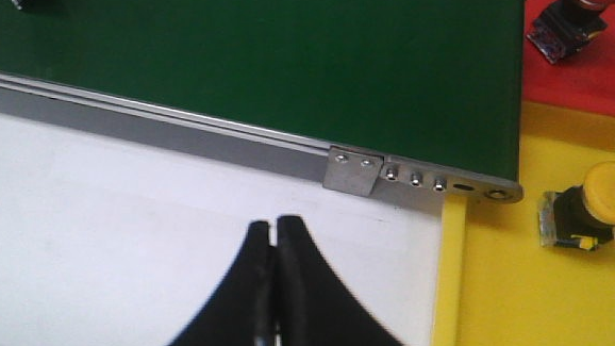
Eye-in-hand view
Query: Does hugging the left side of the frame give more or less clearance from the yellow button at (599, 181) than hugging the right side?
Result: More
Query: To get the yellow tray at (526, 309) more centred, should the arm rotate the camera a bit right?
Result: Yes
